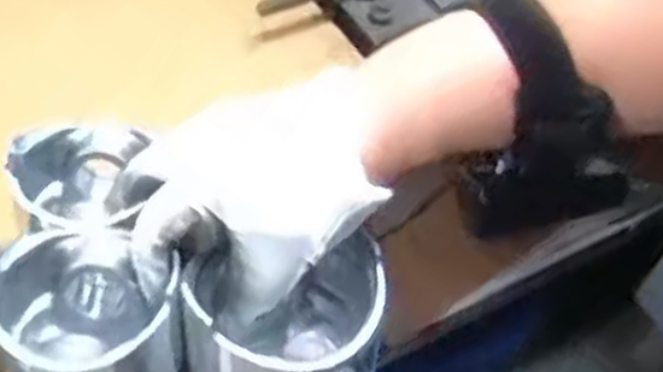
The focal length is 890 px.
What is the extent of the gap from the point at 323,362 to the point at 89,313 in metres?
0.136

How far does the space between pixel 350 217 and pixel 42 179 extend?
224 millimetres

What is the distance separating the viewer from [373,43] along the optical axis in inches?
27.38

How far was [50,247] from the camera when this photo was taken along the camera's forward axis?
17.32 inches

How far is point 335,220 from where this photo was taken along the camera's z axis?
38.8 centimetres

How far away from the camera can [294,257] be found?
0.400 m

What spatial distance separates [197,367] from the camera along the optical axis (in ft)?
1.364

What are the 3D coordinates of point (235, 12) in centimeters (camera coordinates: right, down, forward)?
(-8.0, -14.5, 73.1)

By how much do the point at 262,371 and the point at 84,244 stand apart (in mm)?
120

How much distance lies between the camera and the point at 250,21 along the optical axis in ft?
2.363

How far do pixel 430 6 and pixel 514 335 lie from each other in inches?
41.29

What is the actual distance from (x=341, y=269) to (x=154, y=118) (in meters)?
0.328

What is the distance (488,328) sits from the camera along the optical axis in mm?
1650

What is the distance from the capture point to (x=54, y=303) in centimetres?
44.3

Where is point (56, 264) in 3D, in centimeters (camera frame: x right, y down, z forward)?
(-14.3, 4.1, 44.7)

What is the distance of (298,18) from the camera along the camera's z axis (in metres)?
0.706

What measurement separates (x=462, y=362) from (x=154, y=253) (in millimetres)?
1313

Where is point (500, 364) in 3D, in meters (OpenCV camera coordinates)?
(0.294, 0.316, 1.649)

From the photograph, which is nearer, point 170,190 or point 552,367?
point 170,190
